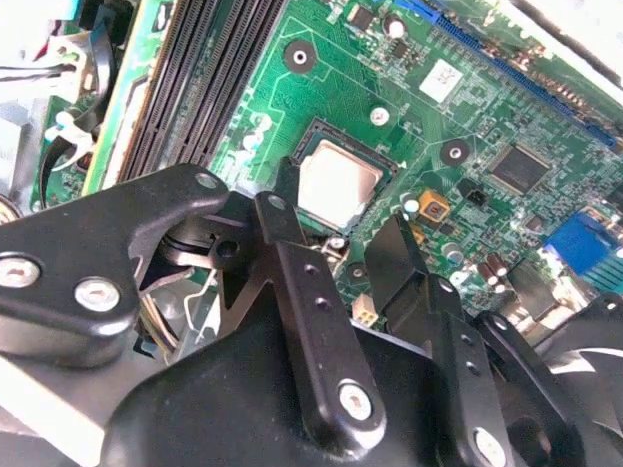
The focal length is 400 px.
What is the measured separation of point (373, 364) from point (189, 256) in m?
0.053

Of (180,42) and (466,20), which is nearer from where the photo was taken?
(466,20)

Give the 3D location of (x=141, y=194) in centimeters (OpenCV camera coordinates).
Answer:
(-3.8, -0.9, 8.8)

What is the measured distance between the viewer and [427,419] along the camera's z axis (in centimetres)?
7.5

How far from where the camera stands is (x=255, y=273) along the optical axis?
0.097 metres

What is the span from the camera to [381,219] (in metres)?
0.187

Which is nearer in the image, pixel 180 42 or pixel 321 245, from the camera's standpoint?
pixel 180 42

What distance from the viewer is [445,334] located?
0.307ft

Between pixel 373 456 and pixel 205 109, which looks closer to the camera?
pixel 373 456

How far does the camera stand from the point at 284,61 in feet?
0.494

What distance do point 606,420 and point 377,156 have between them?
0.125 metres

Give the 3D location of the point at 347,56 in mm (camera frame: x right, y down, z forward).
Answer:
(14, -67, 149)

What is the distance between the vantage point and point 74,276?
6.3 centimetres

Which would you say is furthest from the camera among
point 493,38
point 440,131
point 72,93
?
point 440,131

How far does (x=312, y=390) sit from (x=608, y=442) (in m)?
0.078

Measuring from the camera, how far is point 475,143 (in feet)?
0.547

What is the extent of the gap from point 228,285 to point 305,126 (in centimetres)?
8.4

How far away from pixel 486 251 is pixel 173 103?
0.159m

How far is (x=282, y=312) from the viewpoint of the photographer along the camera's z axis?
0.260 feet

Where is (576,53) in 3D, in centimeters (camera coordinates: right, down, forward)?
(5.5, -3.8, 8.1)

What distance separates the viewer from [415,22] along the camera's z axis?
0.467 feet

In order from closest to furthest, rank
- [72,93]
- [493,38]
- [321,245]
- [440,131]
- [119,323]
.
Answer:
[119,323] < [493,38] < [72,93] < [440,131] < [321,245]

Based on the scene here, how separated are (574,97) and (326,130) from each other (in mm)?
86
